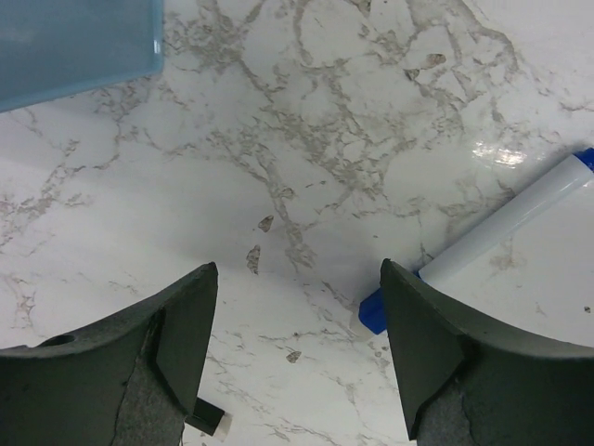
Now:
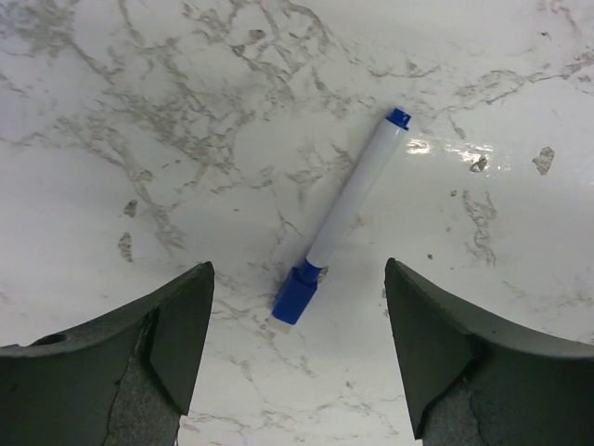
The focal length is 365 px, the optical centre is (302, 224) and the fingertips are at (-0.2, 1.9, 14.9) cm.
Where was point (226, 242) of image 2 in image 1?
[357, 267]
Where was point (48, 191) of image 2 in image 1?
[190, 199]
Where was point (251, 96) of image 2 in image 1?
[416, 122]
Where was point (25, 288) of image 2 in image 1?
[152, 285]
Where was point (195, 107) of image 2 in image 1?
[352, 129]
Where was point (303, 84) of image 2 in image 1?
[477, 113]
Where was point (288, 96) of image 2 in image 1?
[457, 125]
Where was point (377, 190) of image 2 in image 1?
[538, 232]
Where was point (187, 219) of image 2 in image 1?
[320, 240]
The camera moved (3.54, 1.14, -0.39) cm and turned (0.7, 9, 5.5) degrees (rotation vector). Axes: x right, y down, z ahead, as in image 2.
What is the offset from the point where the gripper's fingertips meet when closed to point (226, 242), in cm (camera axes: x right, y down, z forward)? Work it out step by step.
Match in image 1: (357, 267)
Lens distortion: small
With the camera's turn undone = (357, 267) rotated by (-0.7, -9, -5.5) degrees = (303, 268)
Parallax in x = 303 - 226 = 77 px
Pixels from centre = 303 - 302 = 1 px
Depth = (focal length · move right - pixels from centre · move ahead) / parallax = (365 · 3.54 - 1 · (-0.39)) / 77 = (1292.1 - (-0.39)) / 77 = 1292.49 / 77 = 16.8 cm
Right of the camera = (x - centre x) · depth / focal length = (226 - 302) · 16.8 / 365 = -3.5 cm
Down from the camera = (y - centre y) · depth / focal length = (242 - 224) · 16.8 / 365 = 0.8 cm
From the fingertips = (right, down, depth) - fingertips = (-3.5, 0.8, 16.8) - (-0.2, 1.9, 14.9) = (-3.3, -1.1, 1.9) cm
Is that point where the fingertips would close? no
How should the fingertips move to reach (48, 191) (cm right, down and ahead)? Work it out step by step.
Match in image 1: (190, 199)
Lens distortion: small
With the camera's turn undone = (190, 199) rotated by (-0.7, -9, -5.5) degrees = (122, 216)
Parallax in x = 122 - 48 = 74 px
Pixels from centre = 122 - 302 = -180 px
Depth = (focal length · move right - pixels from centre · move ahead) / parallax = (365 · 3.54 - (-180) · (-0.39)) / 74 = (1292.1 - 70.2) / 74 = 1221.9 / 74 = 16.5 cm
Right of the camera = (x - centre x) · depth / focal length = (48 - 302) · 16.5 / 365 = -11.5 cm
Down from the camera = (y - centre y) · depth / focal length = (191 - 224) · 16.5 / 365 = -1.5 cm
From the fingertips = (right, down, depth) - fingertips = (-11.5, -1.5, 16.5) - (-0.2, 1.9, 14.9) = (-11.3, -3.4, 1.6) cm
Is that point where the fingertips would close? no
